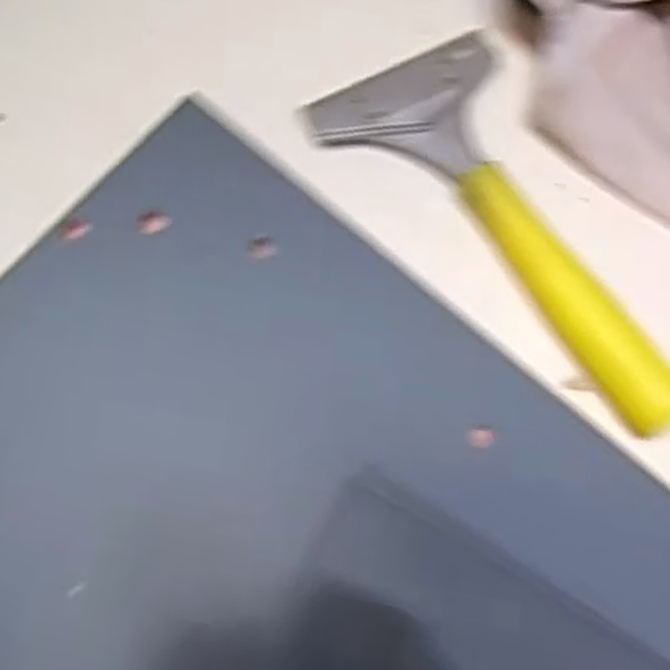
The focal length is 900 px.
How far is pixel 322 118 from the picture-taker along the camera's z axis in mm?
433

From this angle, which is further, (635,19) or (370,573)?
(635,19)

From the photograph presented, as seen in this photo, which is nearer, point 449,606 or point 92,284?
point 449,606

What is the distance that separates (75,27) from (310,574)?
0.306 metres

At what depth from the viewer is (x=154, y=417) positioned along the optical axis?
15.65 inches

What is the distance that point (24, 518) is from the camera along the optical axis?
1.278 ft

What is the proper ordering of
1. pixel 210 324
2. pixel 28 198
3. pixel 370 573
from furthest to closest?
pixel 28 198, pixel 210 324, pixel 370 573

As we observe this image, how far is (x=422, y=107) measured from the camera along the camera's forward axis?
0.431 m

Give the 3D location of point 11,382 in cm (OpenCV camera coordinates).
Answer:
(-14.5, 2.1, 40.1)

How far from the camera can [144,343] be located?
40.5cm

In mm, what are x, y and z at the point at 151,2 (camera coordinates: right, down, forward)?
(-99, -179, 471)

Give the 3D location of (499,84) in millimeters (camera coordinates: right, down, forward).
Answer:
(81, -124, 439)

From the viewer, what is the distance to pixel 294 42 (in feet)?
1.548

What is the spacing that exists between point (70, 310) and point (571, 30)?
267 mm

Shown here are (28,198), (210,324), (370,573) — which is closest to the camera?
(370,573)

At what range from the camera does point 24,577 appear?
14.97 inches

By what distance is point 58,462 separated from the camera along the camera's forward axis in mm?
395

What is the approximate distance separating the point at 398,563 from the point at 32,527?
0.512ft

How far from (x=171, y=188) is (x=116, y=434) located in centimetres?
11.5

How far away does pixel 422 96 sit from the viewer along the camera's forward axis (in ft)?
1.415

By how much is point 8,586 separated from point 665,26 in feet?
1.256

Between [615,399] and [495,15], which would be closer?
[615,399]

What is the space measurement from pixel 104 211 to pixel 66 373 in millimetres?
76
